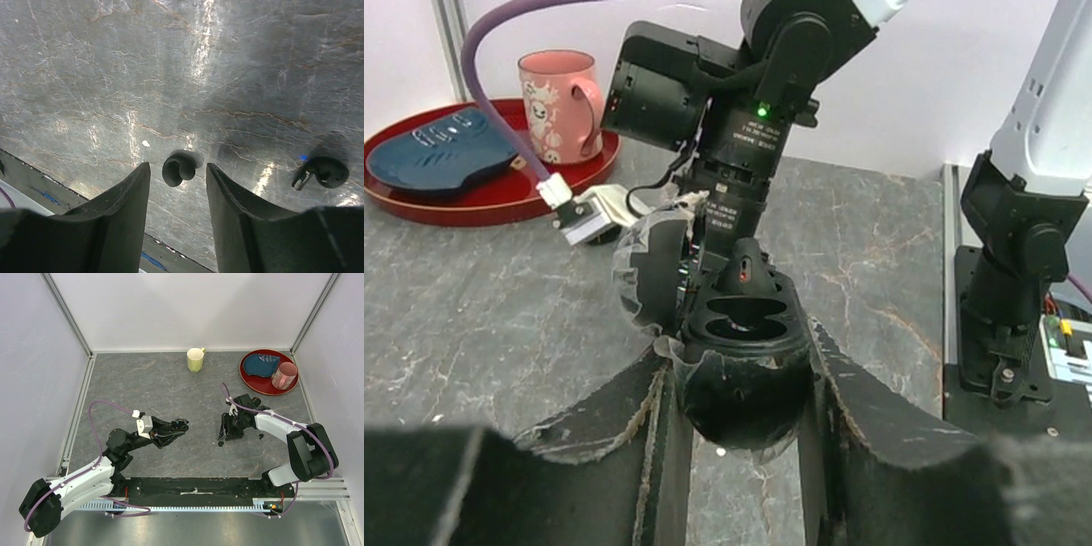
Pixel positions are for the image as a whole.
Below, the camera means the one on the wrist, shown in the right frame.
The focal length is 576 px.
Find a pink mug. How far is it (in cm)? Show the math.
Location: (559, 104)
Edge pixels: (554, 50), (574, 162)
Size in the image = √((574 − 554)² + (162 − 50)²) = 114 px
Real size ≈ 13.6 cm
Distance = focal length × real size / size in the image = 576 × 13.6 / 114 = 68.7 cm
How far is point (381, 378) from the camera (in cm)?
43.0
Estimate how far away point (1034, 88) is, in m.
0.394
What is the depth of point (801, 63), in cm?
32.6
